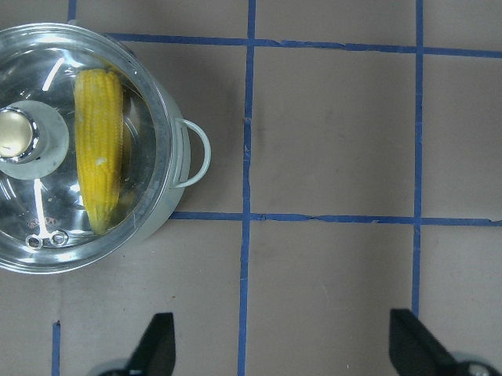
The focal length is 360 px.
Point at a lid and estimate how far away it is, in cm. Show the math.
Location: (86, 121)
Opposite edges: (85, 30), (85, 263)
Span in pixels = 263 − 30 = 233 px
Physical span ≈ 23.3 cm
Distance from the camera = focal length × physical span / span in pixels = 360 × 23.3 / 233 = 36.0 cm
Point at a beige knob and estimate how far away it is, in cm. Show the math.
Location: (16, 132)
Opposite edges: (16, 112), (16, 156)
Span in pixels = 156 − 112 = 44 px
Physical span ≈ 3.6 cm
Distance from the camera = focal length × physical span / span in pixels = 360 × 3.6 / 44 = 29.5 cm
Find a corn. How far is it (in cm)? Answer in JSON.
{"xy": [98, 88], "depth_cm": 39.2}
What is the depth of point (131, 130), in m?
0.445
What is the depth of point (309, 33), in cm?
50.1
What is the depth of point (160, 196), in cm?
35.8
